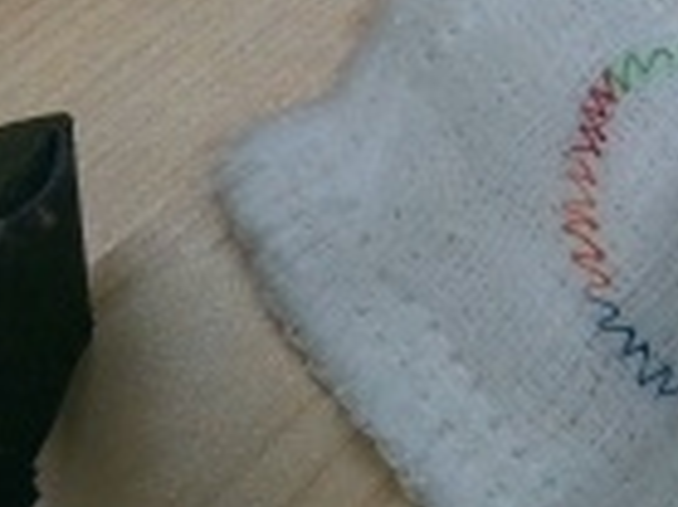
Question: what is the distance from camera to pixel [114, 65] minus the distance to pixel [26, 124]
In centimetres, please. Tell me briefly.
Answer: Around 2.7 cm deeper.

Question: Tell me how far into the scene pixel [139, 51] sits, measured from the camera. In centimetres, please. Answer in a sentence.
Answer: I'd estimate 11.7 cm.

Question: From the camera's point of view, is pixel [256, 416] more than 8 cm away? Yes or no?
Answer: yes

